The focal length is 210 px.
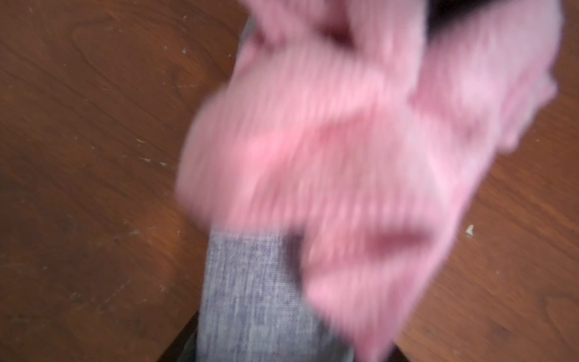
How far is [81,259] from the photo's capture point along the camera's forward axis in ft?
0.304

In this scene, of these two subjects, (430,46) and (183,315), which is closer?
(430,46)

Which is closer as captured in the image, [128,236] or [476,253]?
[128,236]

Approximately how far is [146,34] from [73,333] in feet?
0.445

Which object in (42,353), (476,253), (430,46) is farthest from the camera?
(476,253)

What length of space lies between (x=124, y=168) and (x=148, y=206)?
2.1cm

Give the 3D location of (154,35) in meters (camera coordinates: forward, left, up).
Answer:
(0.108, 0.070, 0.070)

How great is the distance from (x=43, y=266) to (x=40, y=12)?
0.114 metres

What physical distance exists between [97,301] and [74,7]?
0.439ft

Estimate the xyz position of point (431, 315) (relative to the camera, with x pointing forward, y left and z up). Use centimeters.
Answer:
(11.7, -7.7, -6.8)

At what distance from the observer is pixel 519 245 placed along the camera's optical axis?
13.1 centimetres

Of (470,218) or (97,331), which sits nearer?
(97,331)

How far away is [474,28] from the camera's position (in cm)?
5.2

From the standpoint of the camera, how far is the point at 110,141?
0.100m

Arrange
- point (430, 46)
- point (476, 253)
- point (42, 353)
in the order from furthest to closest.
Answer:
1. point (476, 253)
2. point (42, 353)
3. point (430, 46)

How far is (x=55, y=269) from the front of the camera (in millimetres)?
91

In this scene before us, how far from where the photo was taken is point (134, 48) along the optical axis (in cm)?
10.6

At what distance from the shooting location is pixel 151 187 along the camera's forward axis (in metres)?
0.101

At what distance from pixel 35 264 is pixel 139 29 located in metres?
0.114

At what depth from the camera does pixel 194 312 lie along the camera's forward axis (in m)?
0.097

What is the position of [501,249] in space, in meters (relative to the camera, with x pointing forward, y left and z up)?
(0.129, -0.124, -0.038)

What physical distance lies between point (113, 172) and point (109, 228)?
2.4 cm

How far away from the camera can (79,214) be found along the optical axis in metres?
0.095
